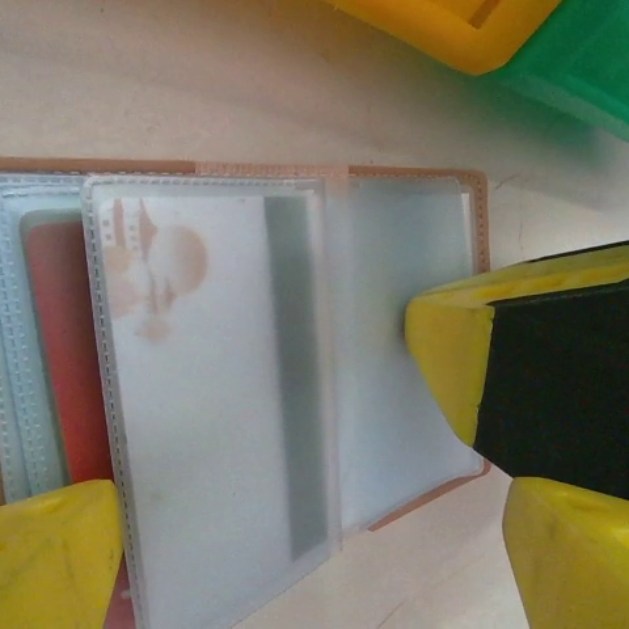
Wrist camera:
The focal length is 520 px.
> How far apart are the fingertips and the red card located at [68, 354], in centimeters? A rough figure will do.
approx. 5 centimeters
